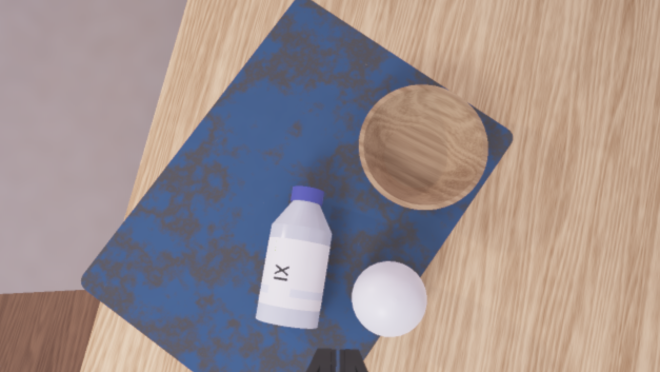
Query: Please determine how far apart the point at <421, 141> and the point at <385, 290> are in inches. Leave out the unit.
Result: 6.6
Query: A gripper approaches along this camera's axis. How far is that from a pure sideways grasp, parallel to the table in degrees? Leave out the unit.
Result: 78
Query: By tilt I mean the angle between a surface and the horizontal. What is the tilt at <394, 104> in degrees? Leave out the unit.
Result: 60
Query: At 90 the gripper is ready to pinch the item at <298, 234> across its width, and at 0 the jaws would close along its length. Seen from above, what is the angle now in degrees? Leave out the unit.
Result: 82
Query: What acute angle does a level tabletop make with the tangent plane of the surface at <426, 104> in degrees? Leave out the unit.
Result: 56
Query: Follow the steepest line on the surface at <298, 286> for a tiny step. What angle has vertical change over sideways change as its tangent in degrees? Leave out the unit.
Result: 15
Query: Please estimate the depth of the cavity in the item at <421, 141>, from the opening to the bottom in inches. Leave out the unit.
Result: 1.4
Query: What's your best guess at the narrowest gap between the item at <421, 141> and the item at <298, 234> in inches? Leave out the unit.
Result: 1.7
